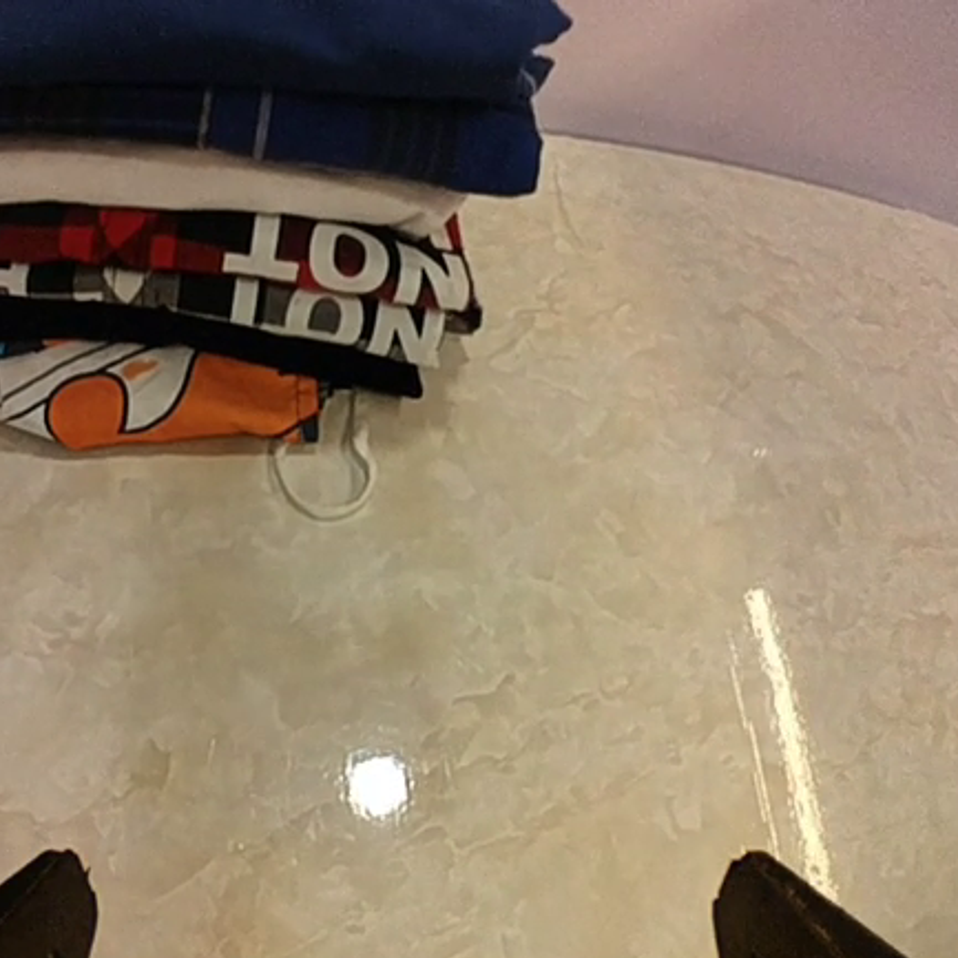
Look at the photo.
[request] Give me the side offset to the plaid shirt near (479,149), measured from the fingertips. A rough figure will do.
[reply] right by 3 centimetres
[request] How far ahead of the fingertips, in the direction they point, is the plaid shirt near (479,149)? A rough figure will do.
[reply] ~23 centimetres
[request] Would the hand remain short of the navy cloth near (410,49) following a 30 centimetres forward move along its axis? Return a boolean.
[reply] false
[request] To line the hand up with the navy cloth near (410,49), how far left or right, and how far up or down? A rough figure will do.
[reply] right by 0 centimetres and up by 14 centimetres
